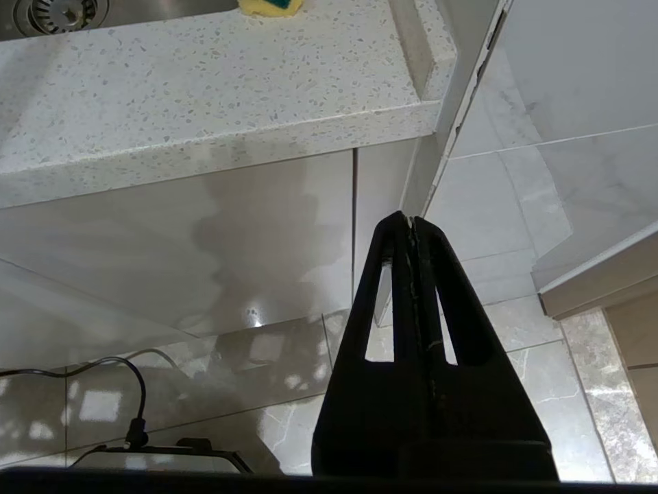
Operator: Does the surface at (259, 414) appear closer to the camera than the surface at (103, 106) in this picture?
Options: No | Yes
Robot: No
Operator: Does the surface at (7, 70) appear closer to the camera than the surface at (204, 409) in this picture?
Options: No | Yes
Robot: Yes
Operator: Does the surface at (403, 54) appear closer to the camera than the surface at (282, 425) in this picture?
Options: Yes | No
Robot: Yes
Operator: So how far is the surface at (204, 409) from the surface at (7, 70)?
Options: 1490 millimetres | 970 millimetres
Robot: 970 millimetres
Operator: depth of the surface at (43, 135)
Options: 491 millimetres | 827 millimetres | 1392 millimetres | 291 millimetres
Robot: 291 millimetres
Operator: Checking: how far is the surface at (43, 135) from the surface at (403, 54)?
Options: 523 millimetres | 238 millimetres
Robot: 238 millimetres
